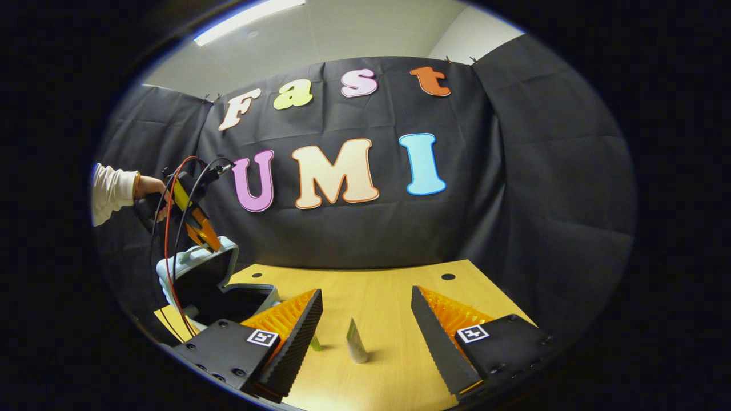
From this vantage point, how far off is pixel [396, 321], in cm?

Maybe 43.4 cm.

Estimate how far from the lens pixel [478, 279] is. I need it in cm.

The depth is 56.6 cm.

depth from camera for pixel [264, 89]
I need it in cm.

It's roughly 83.0 cm from the lens.

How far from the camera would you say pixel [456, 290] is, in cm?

It's roughly 53.4 cm from the lens.

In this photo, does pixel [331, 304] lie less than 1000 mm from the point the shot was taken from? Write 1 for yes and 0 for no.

1

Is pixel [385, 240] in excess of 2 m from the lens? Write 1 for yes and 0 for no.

0

